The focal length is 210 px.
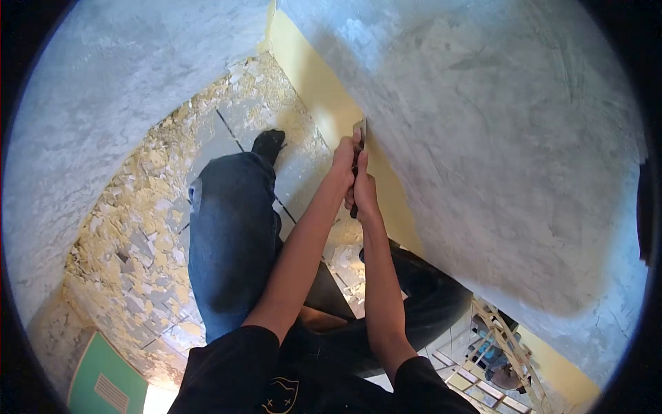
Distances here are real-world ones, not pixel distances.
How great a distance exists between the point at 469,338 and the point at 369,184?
7.557 feet

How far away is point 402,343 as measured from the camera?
31.5 cm

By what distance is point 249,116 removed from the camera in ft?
2.126

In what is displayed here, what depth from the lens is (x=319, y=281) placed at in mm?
707

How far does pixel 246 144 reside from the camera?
0.676 meters

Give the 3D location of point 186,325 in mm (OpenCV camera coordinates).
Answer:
(-708, 566, 772)

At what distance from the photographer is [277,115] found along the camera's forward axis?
67.3cm

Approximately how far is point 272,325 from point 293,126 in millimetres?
639

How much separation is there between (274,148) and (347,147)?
36.2 centimetres

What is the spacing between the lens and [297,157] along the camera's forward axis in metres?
0.738

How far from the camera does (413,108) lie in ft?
0.854

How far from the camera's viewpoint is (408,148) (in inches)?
13.09

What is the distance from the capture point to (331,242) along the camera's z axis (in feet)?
2.847

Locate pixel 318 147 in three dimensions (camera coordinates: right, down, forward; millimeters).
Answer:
(-36, -232, 744)

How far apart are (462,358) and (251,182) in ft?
9.638

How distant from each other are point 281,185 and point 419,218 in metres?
0.496

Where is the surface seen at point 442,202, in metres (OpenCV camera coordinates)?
(0.198, -0.016, 0.332)

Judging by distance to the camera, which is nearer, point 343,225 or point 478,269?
point 478,269

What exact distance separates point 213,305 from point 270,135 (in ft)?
1.940
